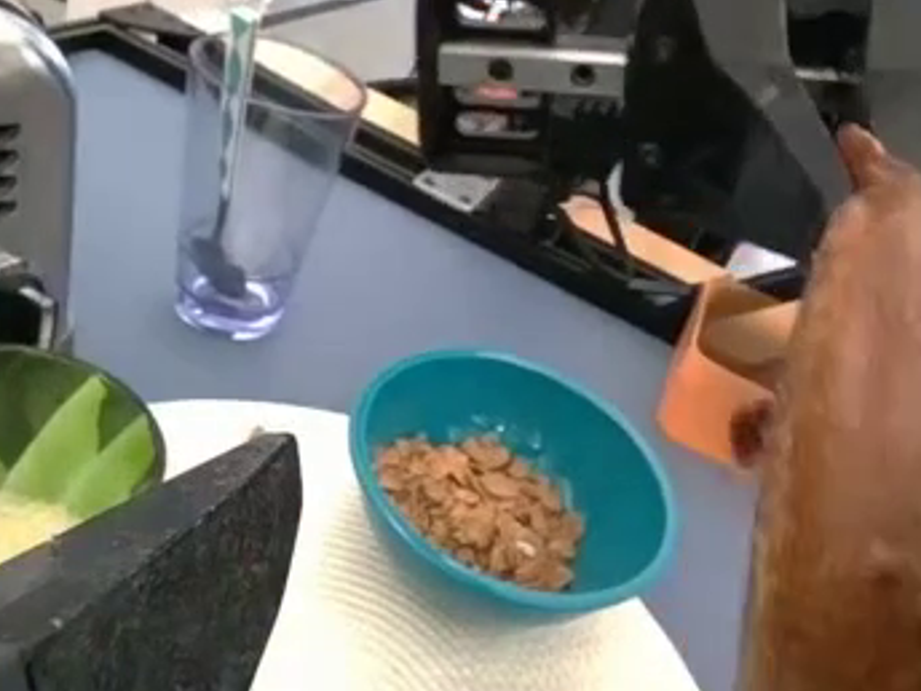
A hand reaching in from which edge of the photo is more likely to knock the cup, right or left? Left
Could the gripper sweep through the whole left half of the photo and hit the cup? Yes
